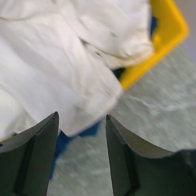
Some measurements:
distance from camera to the point at (x=139, y=40)? In m, please. Digits only.
Answer:
0.292
What's the depth of the point at (x=146, y=178) in this frame? In m, please. Digits only.
Answer:
0.056
Give me the depth of the blue shirt at (x=62, y=140). In m, please. Digits only.
Answer:
0.235
So how far away from us is the point at (x=83, y=44) in this picture? In m, please. Digits only.
Answer:
0.253
Find the distance between the point at (x=83, y=44) and the blue shirt at (x=62, y=140). In m, please. Digits only.
Answer:
0.152
What depth does the camera see the point at (x=191, y=7) at? In m, please. Digits only.
Answer:
0.308
